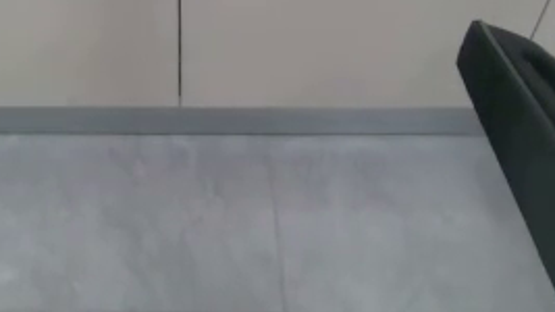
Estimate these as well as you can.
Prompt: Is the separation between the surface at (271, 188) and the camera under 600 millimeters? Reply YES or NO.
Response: NO

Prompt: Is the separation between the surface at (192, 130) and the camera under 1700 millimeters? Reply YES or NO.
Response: YES

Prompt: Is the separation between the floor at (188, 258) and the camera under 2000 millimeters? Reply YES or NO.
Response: YES

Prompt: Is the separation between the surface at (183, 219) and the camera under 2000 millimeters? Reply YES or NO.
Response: YES

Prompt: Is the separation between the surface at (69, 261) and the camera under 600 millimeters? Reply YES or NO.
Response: NO

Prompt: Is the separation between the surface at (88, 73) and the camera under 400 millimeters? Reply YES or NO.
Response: NO

